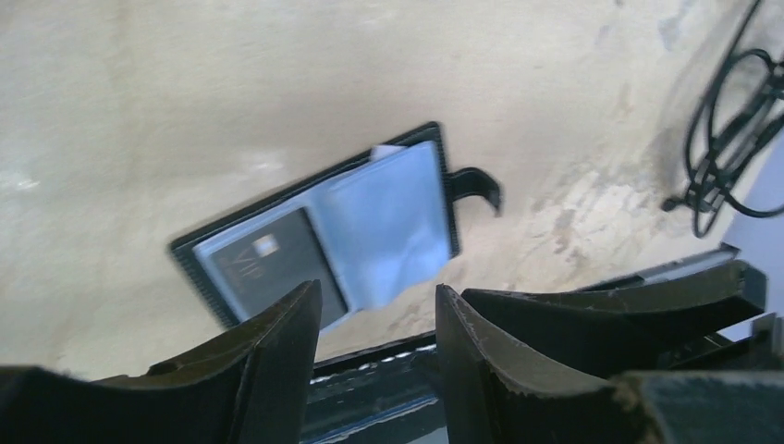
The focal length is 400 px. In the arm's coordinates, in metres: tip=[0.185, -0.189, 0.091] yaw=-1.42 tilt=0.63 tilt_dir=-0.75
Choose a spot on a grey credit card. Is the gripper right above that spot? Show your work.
Grey credit card: at (260, 263)
Where the gripper would land: (307, 211)
Error right in the picture: about -0.028 m
Error up in the picture: about -0.023 m
Picture right, in the arm's axes = (cos(yaw), sin(yaw)) = (cos(-1.42), sin(-1.42)) = (0.150, -0.989)
Picture up, in the arm's axes = (-sin(yaw), cos(yaw)) = (0.989, 0.150)
Move = error right * picture right + error up * picture up = -0.028 * (0.150, -0.989) + (-0.023) * (0.989, 0.150) = (-0.027, 0.024) m
Target = tip + move = (0.185, -0.189) + (-0.027, 0.024) = (0.158, -0.165) m
Distance to move = sqrt((-0.027)^2 + 0.024^2) = 0.036 m
Lined up (within 0.02 m)? 0.036 >= 0.02, so no
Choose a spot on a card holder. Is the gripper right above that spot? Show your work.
Card holder: at (355, 230)
Where the gripper would land: (307, 211)
Error right in the picture: about 0.027 m
Error up in the picture: about -0.018 m
Picture right, in the arm's axes = (cos(yaw), sin(yaw)) = (cos(-1.42), sin(-1.42)) = (0.150, -0.989)
Picture up, in the arm's axes = (-sin(yaw), cos(yaw)) = (0.989, 0.150)
Move = error right * picture right + error up * picture up = 0.027 * (0.150, -0.989) + (-0.018) * (0.989, 0.150) = (-0.014, -0.029) m
Target = tip + move = (0.185, -0.189) + (-0.014, -0.029) = (0.171, -0.218) m
Distance to move = sqrt((-0.014)^2 + (-0.029)^2) = 0.032 m
Lined up (within 0.02 m)? 0.032 >= 0.02, so no
